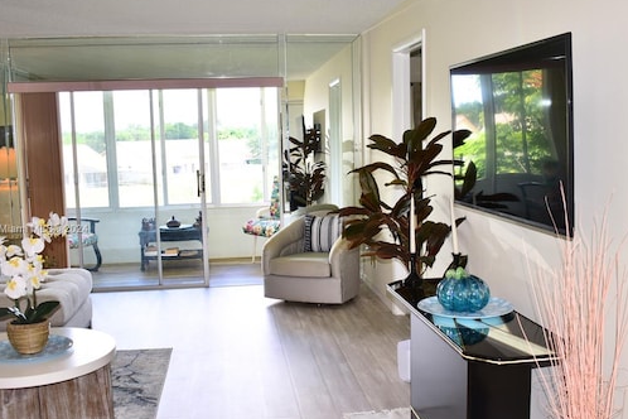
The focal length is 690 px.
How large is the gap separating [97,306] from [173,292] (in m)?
0.81

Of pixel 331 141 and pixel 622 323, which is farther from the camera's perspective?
pixel 331 141

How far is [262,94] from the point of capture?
24.1 ft

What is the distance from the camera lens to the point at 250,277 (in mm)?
7543

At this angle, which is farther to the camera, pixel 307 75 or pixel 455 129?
pixel 307 75

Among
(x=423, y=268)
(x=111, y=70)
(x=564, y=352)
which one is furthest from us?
(x=111, y=70)

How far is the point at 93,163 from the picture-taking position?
7.22 m

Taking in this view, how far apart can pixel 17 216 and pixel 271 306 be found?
116 inches

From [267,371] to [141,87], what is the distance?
374 centimetres

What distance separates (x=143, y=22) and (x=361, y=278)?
10.9ft

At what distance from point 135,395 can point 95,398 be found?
1.89ft

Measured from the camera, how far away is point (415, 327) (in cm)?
349

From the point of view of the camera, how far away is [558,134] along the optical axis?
258 cm

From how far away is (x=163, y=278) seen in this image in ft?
24.2

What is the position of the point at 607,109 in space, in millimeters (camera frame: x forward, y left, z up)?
(2481, -1067, 365)

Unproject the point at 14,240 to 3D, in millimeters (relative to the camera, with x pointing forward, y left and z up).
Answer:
(7164, 3098, -322)

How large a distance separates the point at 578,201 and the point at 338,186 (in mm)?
4773

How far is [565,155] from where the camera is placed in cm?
254

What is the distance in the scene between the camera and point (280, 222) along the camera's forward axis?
291 inches

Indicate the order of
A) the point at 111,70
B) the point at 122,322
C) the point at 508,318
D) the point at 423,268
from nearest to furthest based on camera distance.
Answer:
the point at 508,318 → the point at 423,268 → the point at 122,322 → the point at 111,70

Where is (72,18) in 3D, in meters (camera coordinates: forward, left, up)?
(5.93, 2.05, 1.62)

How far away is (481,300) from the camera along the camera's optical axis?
2.97 metres
